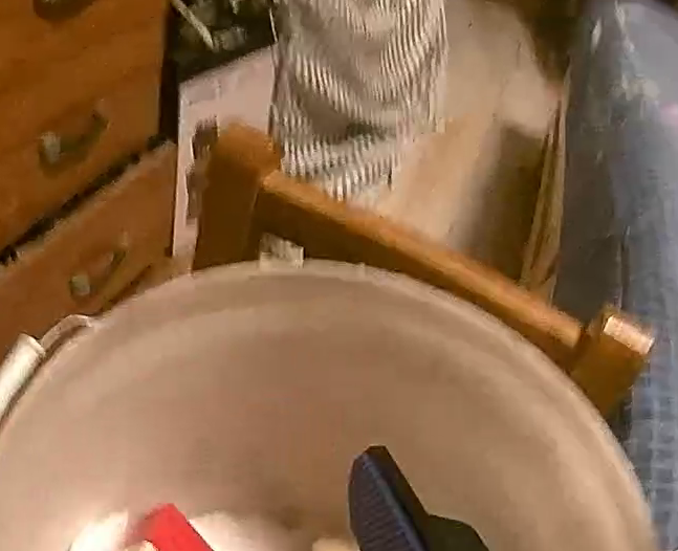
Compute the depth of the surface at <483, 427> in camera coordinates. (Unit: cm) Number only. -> 26.9
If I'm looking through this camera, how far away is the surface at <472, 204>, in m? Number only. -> 1.307
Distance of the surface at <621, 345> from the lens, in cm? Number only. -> 28.1
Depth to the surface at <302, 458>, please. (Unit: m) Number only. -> 0.309
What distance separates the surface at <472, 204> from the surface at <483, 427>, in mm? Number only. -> 1079
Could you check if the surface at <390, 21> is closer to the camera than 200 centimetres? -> yes
